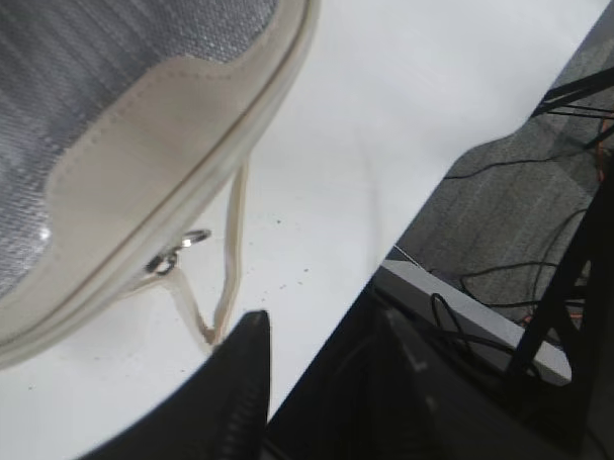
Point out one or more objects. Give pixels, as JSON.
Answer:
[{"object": "zipper", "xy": [168, 260]}]

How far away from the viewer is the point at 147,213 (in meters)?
0.137

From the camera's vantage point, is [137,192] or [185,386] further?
[137,192]

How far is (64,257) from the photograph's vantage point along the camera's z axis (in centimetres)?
13.3

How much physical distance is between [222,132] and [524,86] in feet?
0.901

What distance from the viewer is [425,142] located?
1.040ft

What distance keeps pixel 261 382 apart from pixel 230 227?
18.4 cm

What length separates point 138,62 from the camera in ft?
0.446

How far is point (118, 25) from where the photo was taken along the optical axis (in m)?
0.135

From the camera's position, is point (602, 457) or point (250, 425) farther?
point (602, 457)

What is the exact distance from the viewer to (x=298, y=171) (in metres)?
0.293

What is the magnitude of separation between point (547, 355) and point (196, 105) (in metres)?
0.381

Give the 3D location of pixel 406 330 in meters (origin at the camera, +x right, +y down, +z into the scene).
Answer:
(0.021, 0.021, 0.105)

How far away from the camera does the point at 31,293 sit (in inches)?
5.19

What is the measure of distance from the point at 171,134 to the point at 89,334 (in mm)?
167

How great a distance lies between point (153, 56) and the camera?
5.39 inches

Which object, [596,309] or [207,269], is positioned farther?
[596,309]

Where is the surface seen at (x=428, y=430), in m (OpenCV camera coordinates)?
(0.017, 0.029, 0.073)
